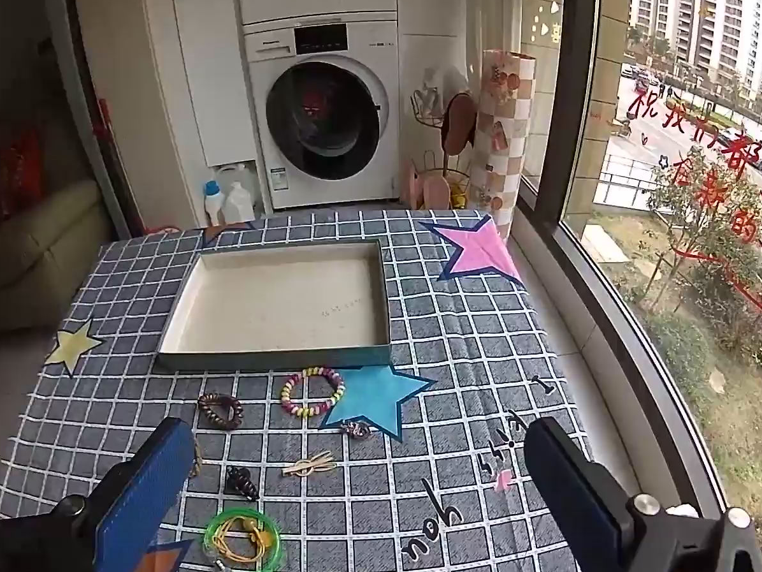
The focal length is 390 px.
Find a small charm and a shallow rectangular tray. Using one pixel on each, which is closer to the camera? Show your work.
Small charm: pixel (238, 477), depth ≈ 33.5 cm
Shallow rectangular tray: pixel (309, 304), depth ≈ 52.9 cm
Compare the depths: 33.5 < 52.9
Answer: small charm
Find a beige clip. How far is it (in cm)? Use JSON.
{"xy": [320, 463], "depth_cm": 37.1}
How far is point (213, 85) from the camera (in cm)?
130.9
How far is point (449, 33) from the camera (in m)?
1.234
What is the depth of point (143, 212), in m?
1.296
